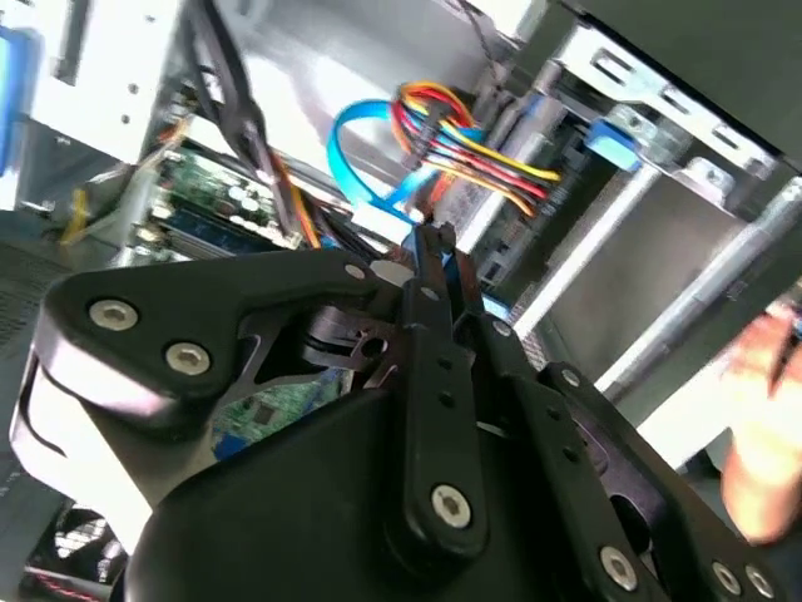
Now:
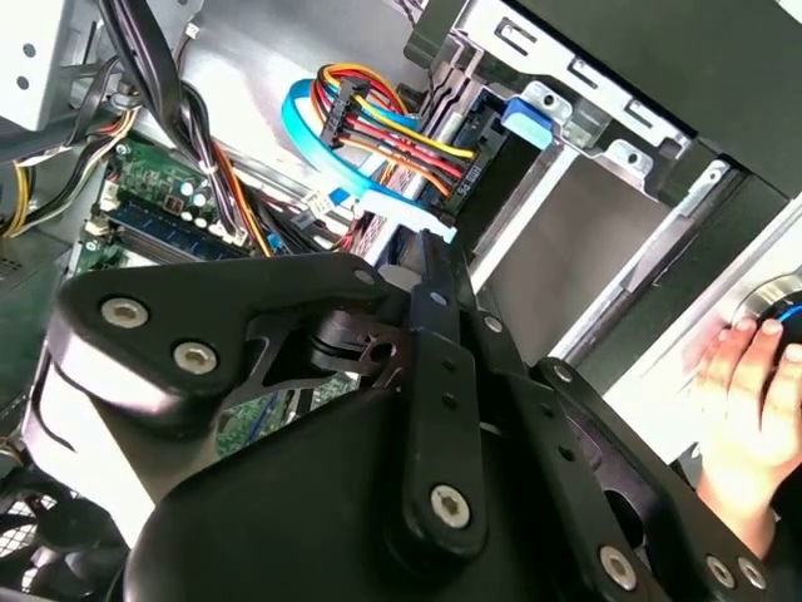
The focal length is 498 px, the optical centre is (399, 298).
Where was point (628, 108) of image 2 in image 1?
[715, 130]
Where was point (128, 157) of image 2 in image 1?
[180, 163]
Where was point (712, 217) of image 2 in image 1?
[790, 232]
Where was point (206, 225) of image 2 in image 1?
[255, 228]
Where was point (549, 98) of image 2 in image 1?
[635, 120]
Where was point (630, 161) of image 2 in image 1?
[708, 177]
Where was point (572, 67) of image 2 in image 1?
[663, 93]
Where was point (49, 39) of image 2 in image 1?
[153, 77]
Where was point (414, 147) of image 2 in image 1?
[494, 167]
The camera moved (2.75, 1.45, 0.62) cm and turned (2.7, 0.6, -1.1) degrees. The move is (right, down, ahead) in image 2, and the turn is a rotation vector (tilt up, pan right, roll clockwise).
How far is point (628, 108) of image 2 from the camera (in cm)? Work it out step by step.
Same point in image 1: (715, 130)
Lens distortion: small
Without the rotation = (715, 130) rotated by (-2.7, -0.6, 1.1) degrees = (706, 163)
Shift in x = 706 - 628 = 78 px
Pixels from centre = 706 - 399 = 307 px
Depth = (focal length · move right - pixels from centre · move ahead) / shift = (498 · 2.75 - 307 · 0.62) / 78 = (1369.5 - 190.34) / 78 = 1179.16 / 78 = 15.1 cm
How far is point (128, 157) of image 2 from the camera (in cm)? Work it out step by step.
Same point in image 1: (180, 163)
Lens distortion: small
Without the rotation = (180, 163) rotated by (-2.7, -0.6, 1.1) degrees = (179, 183)
Shift in x = 179 - 128 = 51 px
Pixels from centre = 179 - 399 = -220 px
Depth = (focal length · move right - pixels from centre · move ahead) / shift = (498 · 2.75 - (-220) · 0.62) / 51 = (1369.5 - (-136.4)) / 51 = 1505.9 / 51 = 29.5 cm
